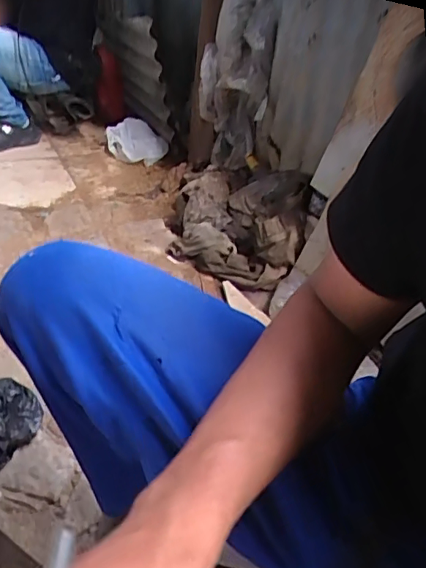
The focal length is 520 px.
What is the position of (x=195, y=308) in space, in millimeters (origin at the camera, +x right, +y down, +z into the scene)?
(-16, 21, 451)

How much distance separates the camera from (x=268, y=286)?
45.38 inches

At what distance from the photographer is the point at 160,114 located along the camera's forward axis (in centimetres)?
178.4

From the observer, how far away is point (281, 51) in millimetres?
1313

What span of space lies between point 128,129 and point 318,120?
0.836 m

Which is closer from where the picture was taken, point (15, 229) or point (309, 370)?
point (309, 370)

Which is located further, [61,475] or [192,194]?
[192,194]

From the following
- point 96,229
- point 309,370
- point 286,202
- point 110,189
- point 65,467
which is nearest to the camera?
point 309,370

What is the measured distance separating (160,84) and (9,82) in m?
0.525

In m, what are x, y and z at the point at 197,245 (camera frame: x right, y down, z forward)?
(-0.036, -0.088, 1.191)

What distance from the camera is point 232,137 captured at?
5.137ft

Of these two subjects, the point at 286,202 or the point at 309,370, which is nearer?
the point at 309,370

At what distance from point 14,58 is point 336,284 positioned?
1706mm

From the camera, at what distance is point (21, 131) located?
71.82 inches

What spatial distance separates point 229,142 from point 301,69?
0.379m

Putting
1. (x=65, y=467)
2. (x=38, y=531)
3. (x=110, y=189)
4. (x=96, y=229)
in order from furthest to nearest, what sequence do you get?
1. (x=110, y=189)
2. (x=96, y=229)
3. (x=65, y=467)
4. (x=38, y=531)

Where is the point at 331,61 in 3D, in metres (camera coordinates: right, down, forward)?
(0.264, -0.498, 1.170)

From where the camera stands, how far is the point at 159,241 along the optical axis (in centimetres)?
131.7

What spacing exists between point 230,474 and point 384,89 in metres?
0.821

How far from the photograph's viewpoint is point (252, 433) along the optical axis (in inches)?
12.43

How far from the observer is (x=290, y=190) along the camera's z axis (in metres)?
1.240

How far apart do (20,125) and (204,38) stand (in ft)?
2.619

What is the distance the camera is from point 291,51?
127.8 centimetres
